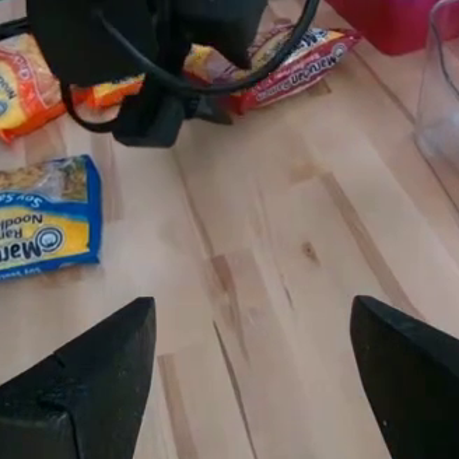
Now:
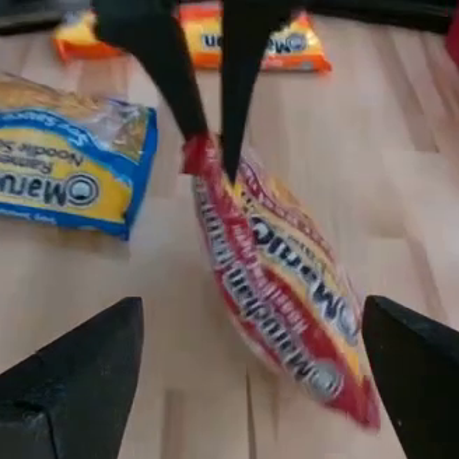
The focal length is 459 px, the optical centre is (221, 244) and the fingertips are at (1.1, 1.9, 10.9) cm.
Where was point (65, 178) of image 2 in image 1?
[34, 235]
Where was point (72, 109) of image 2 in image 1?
[23, 182]
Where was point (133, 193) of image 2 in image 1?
[90, 226]
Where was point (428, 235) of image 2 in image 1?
[335, 164]
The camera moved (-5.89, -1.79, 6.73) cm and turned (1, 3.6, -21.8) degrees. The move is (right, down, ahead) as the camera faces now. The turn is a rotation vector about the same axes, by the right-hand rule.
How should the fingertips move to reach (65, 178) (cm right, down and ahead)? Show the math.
Same point in image 1: (34, 235)
Lens distortion: small
Corrected for the turn = (34, 235) rotated by (-1, -3.6, 21.8) degrees = (16, 167)
Disparity in x = 16 - 65 = -49 px
Pixels from centre = 16 - 221 = -205 px
Depth = (focal length · move right - pixels from centre · move ahead) / disparity = (459 · (-5.89) - (-205) · 6.73) / (-49) = (-2703.51 - (-1379.65)) / (-49) = -1323.86 / (-49) = 27.0 cm
Right of the camera = (x - centre x) · depth / focal length = (65 - 221) · 27.0 / 459 = -9.2 cm
Down from the camera = (y - centre y) · depth / focal length = (178 - 244) · 27.0 / 459 = -3.9 cm
Offset = (right, down, depth) - fingertips = (-9.2, -3.9, 27.0) - (1.1, 1.9, 10.9) = (-10.3, -5.8, 16.1) cm
Between the fingers? no
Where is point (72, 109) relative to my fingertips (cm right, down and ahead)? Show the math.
Same point in image 1: (23, 182)
Lens distortion: small
Corrected for the turn = (23, 182) rotated by (-1, -3.6, 21.8) degrees = (26, 112)
Disparity in x = 26 - 72 = -46 px
Pixels from centre = 26 - 221 = -195 px
Depth = (focal length · move right - pixels from centre · move ahead) / disparity = (459 · (-5.89) - (-195) · 6.73) / (-46) = (-2703.51 - (-1312.35)) / (-46) = -1391.16 / (-46) = 30.2 cm
Right of the camera = (x - centre x) · depth / focal length = (72 - 221) · 30.2 / 459 = -9.8 cm
Down from the camera = (y - centre y) · depth / focal length = (109 - 244) · 30.2 / 459 = -8.9 cm
Offset = (right, down, depth) - fingertips = (-9.8, -8.9, 30.2) - (1.1, 1.9, 10.9) = (-10.9, -10.8, 19.3) cm
Between the fingers? no
